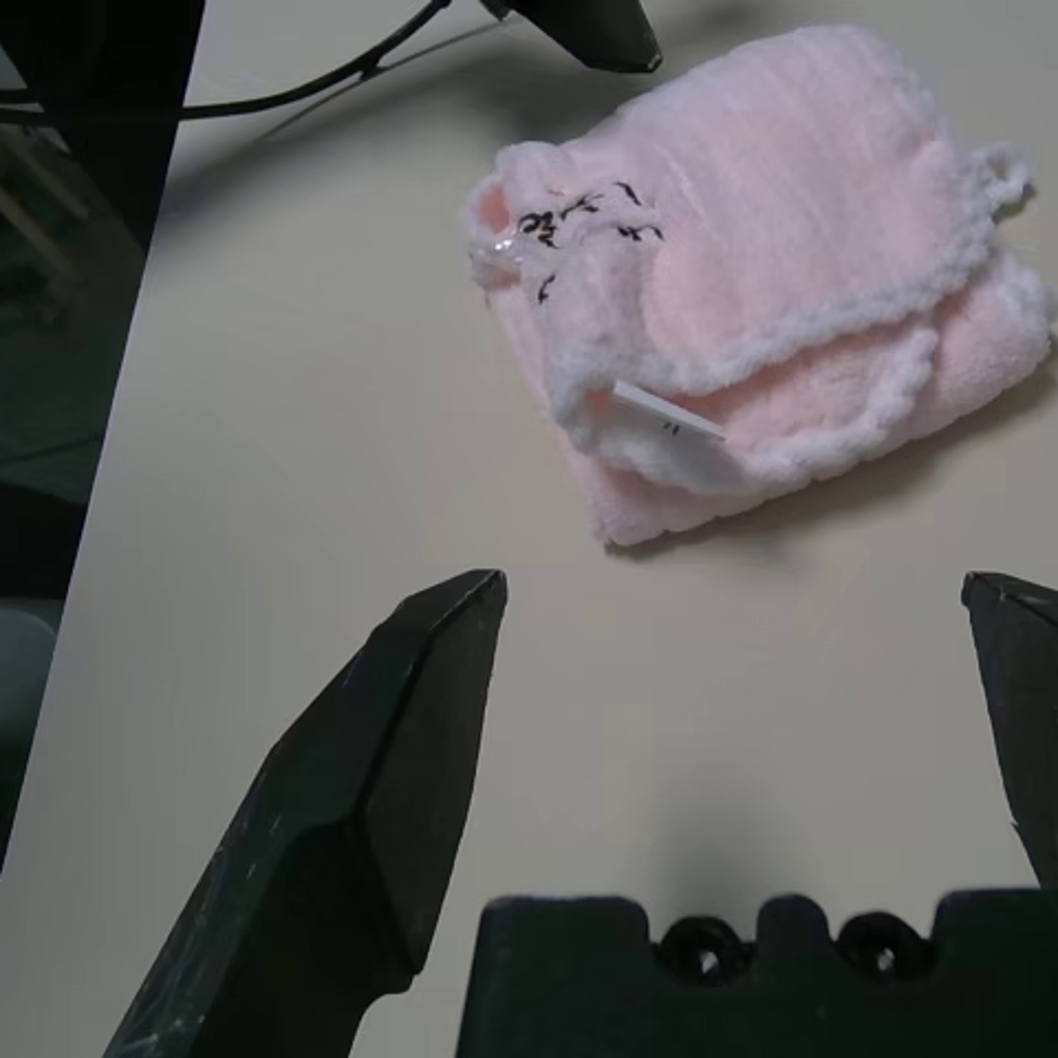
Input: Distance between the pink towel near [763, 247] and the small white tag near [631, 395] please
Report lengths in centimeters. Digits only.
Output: 5.8
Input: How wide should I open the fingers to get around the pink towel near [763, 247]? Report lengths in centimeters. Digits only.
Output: 16.9
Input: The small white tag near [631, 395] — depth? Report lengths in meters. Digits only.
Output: 0.196
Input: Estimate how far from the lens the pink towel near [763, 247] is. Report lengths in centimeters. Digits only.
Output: 22.0
